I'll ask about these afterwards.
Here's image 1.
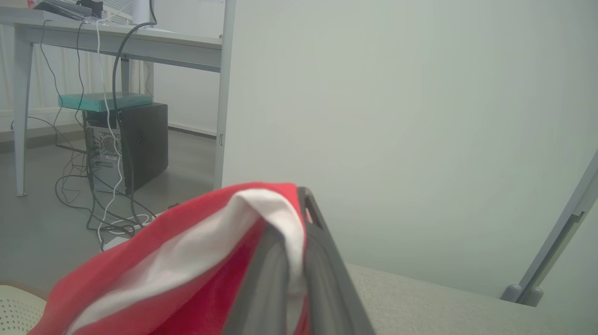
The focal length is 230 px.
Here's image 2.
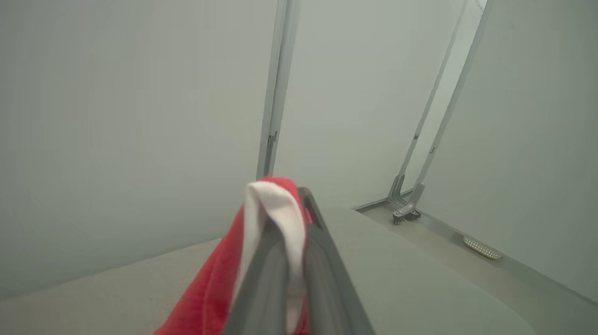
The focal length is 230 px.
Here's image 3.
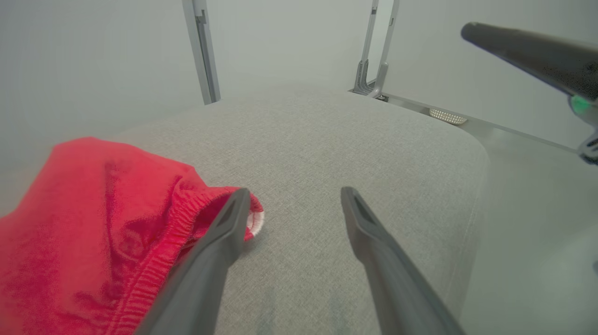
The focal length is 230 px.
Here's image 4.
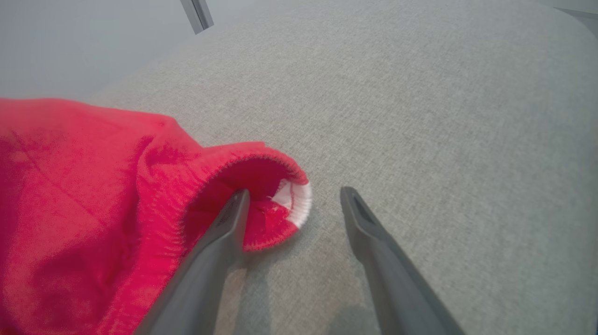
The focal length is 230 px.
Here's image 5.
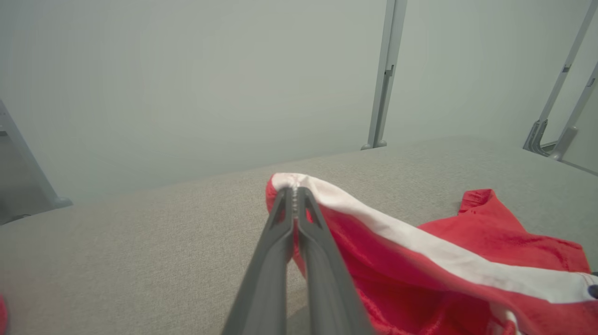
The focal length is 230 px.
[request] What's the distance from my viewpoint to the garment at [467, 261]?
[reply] The garment at [467, 261] has a depth from the camera of 142 mm.
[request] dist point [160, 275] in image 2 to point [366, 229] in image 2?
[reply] A string stretched from point [160, 275] in image 2 to point [366, 229] in image 2 would measure 429 mm.
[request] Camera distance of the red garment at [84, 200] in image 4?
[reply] In camera coordinates, the red garment at [84, 200] in image 4 has a depth of 71 mm.
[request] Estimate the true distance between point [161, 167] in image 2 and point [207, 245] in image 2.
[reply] Point [161, 167] in image 2 and point [207, 245] in image 2 sit about 247 mm from each other.
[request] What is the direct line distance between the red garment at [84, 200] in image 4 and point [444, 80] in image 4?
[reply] The real-world distance between the red garment at [84, 200] in image 4 and point [444, 80] in image 4 is approximately 231 mm.
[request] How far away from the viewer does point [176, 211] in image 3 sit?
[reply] The estimated depth of point [176, 211] in image 3 from the camera is 154 mm.
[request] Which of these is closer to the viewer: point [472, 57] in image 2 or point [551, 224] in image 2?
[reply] Comparing how far point [472, 57] in image 2 and point [551, 224] in image 2 are from the camera, the nearer is point [551, 224] in image 2.
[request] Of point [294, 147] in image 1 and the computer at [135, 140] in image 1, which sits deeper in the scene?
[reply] In terms of distance to the camera, between point [294, 147] in image 1 and the computer at [135, 140] in image 1 the larger belongs to the computer at [135, 140] in image 1.
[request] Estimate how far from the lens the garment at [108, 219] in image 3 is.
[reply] The camera is separated from the garment at [108, 219] in image 3 by 124 mm.
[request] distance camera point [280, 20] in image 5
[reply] From the look of it, point [280, 20] in image 5 is 561 mm from the camera.
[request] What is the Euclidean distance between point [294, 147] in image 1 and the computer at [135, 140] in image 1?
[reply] A string stretched from point [294, 147] in image 1 to the computer at [135, 140] in image 1 would measure 1017 mm.
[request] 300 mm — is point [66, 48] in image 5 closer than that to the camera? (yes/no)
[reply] No.
